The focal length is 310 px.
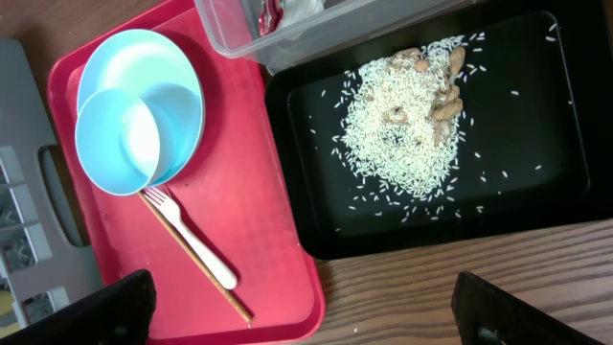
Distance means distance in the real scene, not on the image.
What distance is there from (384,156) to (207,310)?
28.9 centimetres

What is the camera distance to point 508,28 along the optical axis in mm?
269

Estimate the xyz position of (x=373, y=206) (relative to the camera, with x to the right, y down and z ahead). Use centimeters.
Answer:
(7.1, 3.5, 31.8)

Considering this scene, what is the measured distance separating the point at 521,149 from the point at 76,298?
534mm

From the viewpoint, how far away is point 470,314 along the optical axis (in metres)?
0.085

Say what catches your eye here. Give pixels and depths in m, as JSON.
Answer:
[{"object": "black tray", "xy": [536, 125], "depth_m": 0.271}]

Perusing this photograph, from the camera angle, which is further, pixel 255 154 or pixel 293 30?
pixel 255 154

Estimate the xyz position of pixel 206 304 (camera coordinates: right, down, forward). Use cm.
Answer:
(-12.2, 16.7, 38.9)

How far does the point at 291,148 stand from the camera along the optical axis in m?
0.326

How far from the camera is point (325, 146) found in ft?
1.069

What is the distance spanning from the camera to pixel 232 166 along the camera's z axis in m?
0.359

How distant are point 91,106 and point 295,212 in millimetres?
260

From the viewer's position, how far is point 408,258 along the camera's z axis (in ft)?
1.038

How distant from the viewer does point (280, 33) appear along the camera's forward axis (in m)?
0.222

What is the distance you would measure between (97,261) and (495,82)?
52.0cm

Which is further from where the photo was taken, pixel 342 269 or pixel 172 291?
pixel 172 291

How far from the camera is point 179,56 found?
34.5 centimetres

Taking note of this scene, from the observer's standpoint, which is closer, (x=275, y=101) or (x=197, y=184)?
(x=275, y=101)
